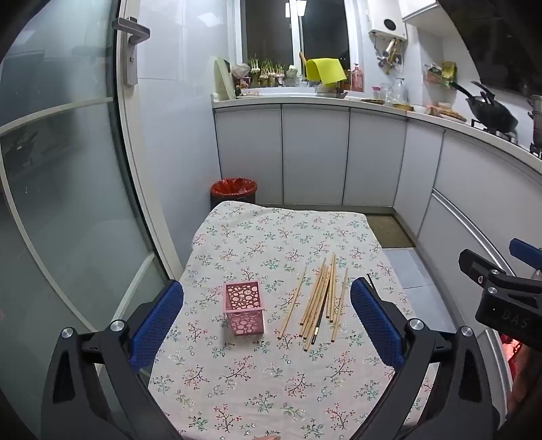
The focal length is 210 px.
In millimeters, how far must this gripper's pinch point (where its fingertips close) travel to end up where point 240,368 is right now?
327

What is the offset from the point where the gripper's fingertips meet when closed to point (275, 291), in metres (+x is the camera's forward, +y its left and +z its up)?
(0.381, -0.021, -0.137)

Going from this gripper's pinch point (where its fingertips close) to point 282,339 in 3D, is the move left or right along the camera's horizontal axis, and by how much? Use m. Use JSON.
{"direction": "right", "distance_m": 0.032}

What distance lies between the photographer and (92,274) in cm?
25.9

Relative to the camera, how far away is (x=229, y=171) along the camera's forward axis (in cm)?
128.6

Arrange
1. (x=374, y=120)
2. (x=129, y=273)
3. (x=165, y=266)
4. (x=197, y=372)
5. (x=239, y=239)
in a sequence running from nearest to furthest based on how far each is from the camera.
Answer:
(x=197, y=372)
(x=129, y=273)
(x=165, y=266)
(x=239, y=239)
(x=374, y=120)

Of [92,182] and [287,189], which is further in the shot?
[287,189]

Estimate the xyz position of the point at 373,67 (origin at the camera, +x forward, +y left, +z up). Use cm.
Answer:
(120.6, -89.2, 130.9)

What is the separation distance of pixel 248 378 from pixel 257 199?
115.3 cm

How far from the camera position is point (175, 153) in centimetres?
73.9

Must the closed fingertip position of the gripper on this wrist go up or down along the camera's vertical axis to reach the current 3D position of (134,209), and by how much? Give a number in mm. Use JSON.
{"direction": "up", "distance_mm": 65}

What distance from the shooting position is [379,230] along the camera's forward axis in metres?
1.222

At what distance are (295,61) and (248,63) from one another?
0.393 meters

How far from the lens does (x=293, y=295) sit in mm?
495

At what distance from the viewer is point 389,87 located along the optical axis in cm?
118.5

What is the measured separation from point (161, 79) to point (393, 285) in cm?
100.5

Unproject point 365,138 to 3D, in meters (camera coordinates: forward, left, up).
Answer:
(1.086, -0.590, 0.517)

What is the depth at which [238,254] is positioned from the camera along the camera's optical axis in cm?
63.1

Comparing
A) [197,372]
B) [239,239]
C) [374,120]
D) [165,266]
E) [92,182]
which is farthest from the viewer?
[374,120]

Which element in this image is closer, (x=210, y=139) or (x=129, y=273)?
(x=129, y=273)

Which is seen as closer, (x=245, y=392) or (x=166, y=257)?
(x=245, y=392)

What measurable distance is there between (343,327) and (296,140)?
103.4 cm

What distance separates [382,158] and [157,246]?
129.9 cm

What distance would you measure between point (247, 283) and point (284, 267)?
0.189 meters

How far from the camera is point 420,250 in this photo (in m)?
0.969

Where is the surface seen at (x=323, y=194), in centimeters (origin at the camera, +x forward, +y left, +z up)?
(131.6, -36.7, 19.3)

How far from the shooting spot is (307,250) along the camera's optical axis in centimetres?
63.5
